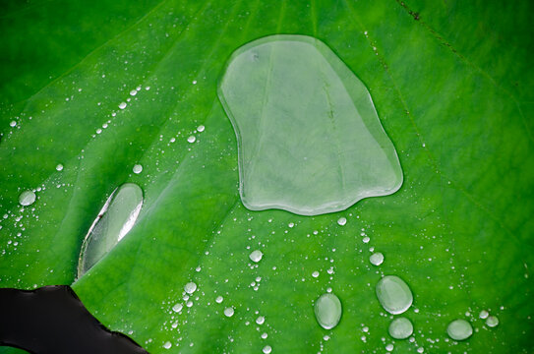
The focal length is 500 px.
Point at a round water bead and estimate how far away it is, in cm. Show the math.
Pixel: (393, 294)
Endpoints: (383, 277), (404, 311)
Apparent span = sqrt((404 - 383)^2 + (311 - 277)^2) = 40 px
Actual span: about 1.1 cm
Distance from the camera = focal length * actual span / apparent span = 500 * 1.1 / 40 = 13.8 cm
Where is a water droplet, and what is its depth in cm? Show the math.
Pixel: (304, 128)
Endpoints: (245, 45), (357, 201)
Apparent span = sqrt((357 - 245)^2 + (201 - 45)^2) = 192 px
Actual span: about 5.7 cm
Distance from the camera = focal length * actual span / apparent span = 500 * 5.7 / 192 = 14.8 cm
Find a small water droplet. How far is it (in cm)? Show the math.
Pixel: (327, 311)
Endpoints: (327, 293), (327, 328)
Apparent span = 328 - 293 = 35 px
Actual span: about 1.0 cm
Distance from the camera = focal length * actual span / apparent span = 500 * 1.0 / 35 = 14.3 cm
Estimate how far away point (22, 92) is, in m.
0.15
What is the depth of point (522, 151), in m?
0.14
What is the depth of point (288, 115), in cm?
14.8
